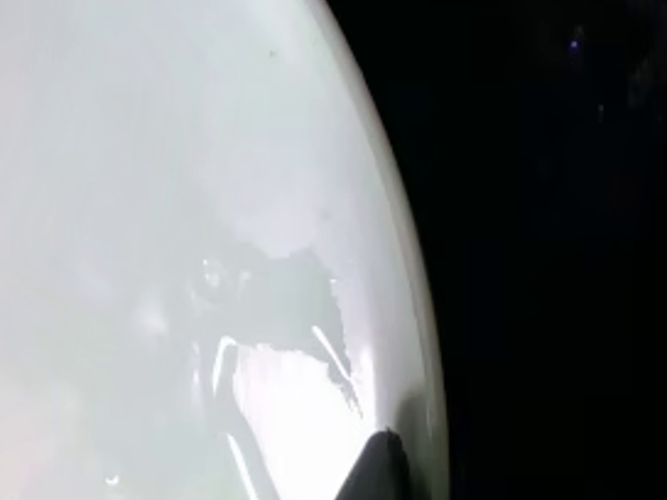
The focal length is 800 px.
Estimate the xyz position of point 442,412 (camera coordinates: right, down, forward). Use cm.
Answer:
(1.2, 1.8, 8.7)

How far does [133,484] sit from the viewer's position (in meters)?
0.121

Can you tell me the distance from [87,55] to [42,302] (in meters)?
0.037

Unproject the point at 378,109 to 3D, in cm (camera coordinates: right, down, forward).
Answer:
(0.6, -1.7, 9.3)

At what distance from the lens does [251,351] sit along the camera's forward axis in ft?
0.350

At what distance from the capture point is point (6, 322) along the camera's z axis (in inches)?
4.96

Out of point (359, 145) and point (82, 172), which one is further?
point (82, 172)

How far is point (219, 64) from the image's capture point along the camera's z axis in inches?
3.92

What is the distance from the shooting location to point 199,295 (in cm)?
10.9

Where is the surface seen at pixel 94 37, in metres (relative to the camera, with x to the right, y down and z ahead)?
(-0.031, -0.028, 0.108)

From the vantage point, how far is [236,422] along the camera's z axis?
0.361 feet

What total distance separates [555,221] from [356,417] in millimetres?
35

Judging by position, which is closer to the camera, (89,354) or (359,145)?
(359,145)

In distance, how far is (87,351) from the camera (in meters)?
0.120

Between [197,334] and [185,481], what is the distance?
0.072ft

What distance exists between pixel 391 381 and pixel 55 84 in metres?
0.062

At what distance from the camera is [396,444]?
0.291 ft

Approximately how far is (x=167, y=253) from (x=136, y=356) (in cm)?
1.7

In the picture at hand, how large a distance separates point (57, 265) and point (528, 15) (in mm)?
75

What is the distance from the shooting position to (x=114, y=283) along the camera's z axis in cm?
11.5
